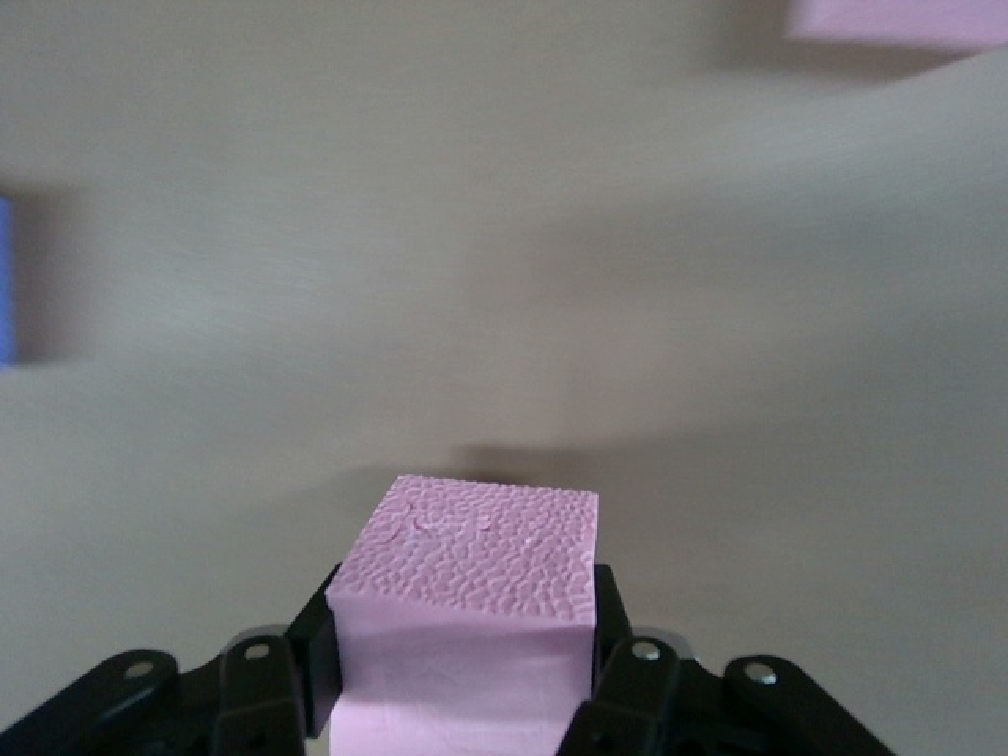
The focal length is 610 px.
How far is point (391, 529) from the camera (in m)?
0.153
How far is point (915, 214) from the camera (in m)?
0.191
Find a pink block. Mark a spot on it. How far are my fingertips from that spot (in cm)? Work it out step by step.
Where the fingertips would meet: pixel (470, 615), depth: about 16.4 cm
Pink block: pixel (460, 597), depth: about 13.1 cm
Forward = object depth - fingertip depth = 13.1 - 16.4 = -3.3 cm
Right of the fingertips: about 0.0 cm
Down from the fingertips: about -1.7 cm
Straight-line distance = sqrt(forward^2 + right^2 + down^2) = sqrt((-3.3)^2 + 0.0^2 + (-1.7)^2) = 3.7 cm
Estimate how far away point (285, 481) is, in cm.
21.9
